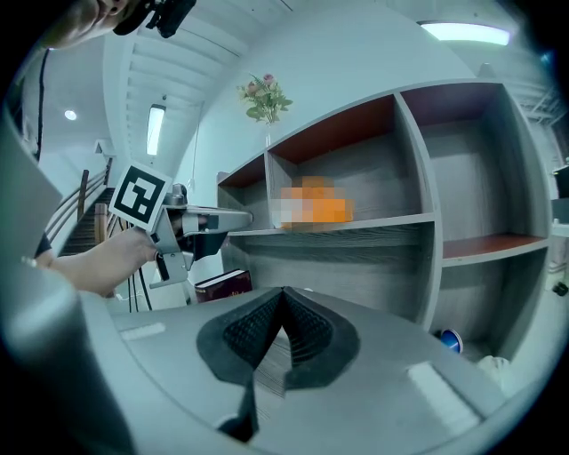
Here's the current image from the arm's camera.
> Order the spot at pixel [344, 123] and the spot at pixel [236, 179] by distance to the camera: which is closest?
spot at pixel [344, 123]
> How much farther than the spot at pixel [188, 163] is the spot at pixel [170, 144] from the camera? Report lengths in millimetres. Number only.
325
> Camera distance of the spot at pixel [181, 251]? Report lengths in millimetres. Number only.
154
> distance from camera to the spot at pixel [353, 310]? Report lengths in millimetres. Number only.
67
